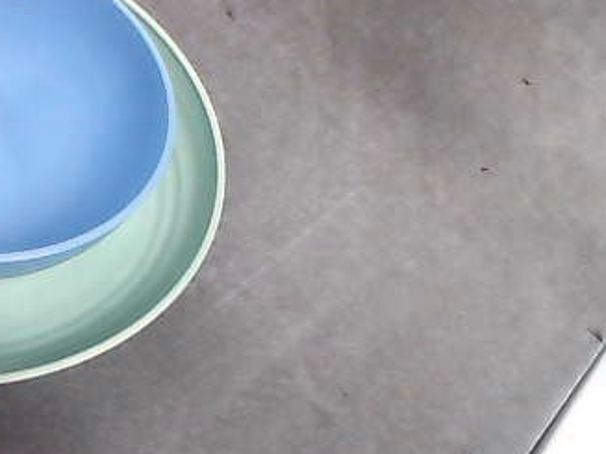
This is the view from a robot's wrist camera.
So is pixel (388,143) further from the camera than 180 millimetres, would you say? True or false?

true

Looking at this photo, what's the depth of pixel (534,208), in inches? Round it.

approx. 18 inches

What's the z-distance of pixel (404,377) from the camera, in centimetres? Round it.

approx. 37 centimetres

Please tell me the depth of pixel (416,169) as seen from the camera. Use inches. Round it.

approx. 17 inches

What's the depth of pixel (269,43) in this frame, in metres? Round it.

approx. 0.43 metres

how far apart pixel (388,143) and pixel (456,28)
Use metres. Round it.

approx. 0.11 metres

